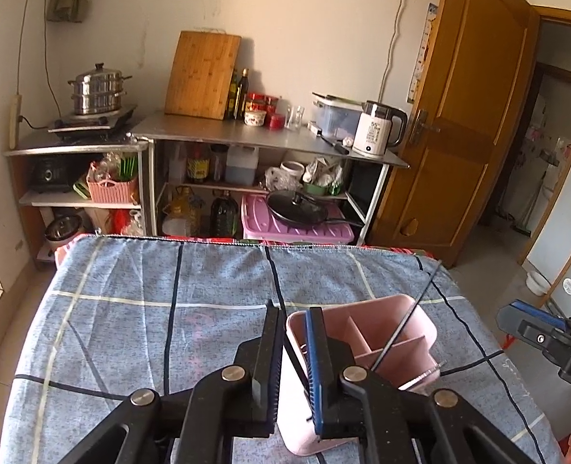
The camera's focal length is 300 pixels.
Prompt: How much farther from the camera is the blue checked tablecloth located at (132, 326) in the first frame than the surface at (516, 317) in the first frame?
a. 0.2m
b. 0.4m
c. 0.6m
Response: a

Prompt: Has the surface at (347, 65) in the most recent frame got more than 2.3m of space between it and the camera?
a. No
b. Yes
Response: a

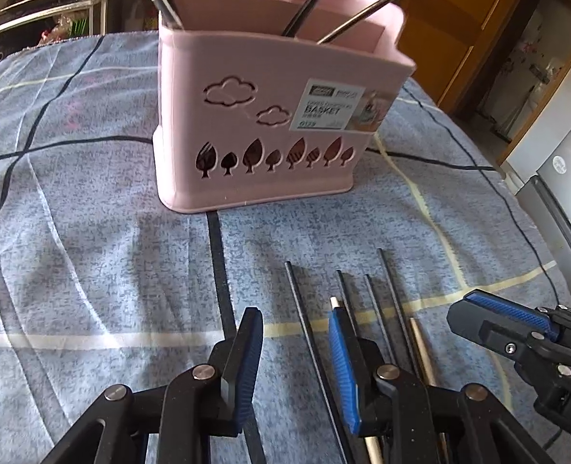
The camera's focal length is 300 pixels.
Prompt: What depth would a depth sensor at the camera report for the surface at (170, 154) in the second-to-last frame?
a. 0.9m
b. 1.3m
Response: b

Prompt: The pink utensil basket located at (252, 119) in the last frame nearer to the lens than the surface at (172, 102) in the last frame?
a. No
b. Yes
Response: a

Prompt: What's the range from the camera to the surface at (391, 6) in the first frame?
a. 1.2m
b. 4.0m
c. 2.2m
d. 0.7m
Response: a

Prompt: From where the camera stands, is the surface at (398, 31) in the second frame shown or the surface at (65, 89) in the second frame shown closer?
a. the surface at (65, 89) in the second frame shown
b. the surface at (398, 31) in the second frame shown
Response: b

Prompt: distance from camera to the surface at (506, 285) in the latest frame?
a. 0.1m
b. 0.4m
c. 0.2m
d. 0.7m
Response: c

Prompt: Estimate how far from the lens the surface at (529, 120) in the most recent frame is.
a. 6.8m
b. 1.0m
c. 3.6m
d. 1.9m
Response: d

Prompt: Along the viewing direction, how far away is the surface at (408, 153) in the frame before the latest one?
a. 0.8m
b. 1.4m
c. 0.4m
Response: b

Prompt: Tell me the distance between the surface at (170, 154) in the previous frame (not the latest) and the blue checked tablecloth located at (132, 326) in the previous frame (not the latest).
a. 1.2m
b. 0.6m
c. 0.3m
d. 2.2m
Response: a

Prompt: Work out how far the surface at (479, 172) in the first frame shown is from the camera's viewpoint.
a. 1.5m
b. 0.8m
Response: a

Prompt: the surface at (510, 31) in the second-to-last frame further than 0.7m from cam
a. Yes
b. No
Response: a

